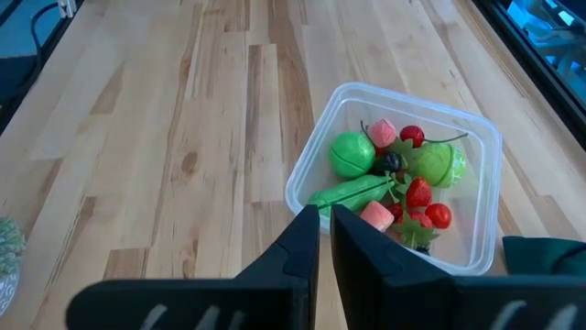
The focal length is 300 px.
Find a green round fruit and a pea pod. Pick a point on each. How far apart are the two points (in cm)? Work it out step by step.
Green round fruit: at (352, 148), depth ~ 34.2 cm
Pea pod: at (354, 192), depth ~ 32.3 cm
Gap in the image plane ~ 5.0 cm
Depth gap = 34.2 - 32.3 = 1.9 cm
Straight-line distance = sqrt(gap in the image plane**2 + depth gap**2) = sqrt(5.0**2 + 1.9**2) = 5.3 cm
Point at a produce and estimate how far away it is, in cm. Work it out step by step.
Position in the image: (438, 212)
Opposite edges: (432, 204), (449, 226)
Apparent span = sqrt((449 - 432)**2 + (226 - 204)**2) = 28 px
Actual span ~ 2.8 cm
Depth = focal length * actual span / apparent span = 300 * 2.8 / 28 = 30.0 cm
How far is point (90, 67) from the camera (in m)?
0.506
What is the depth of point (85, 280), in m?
0.307
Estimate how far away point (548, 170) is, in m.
0.378
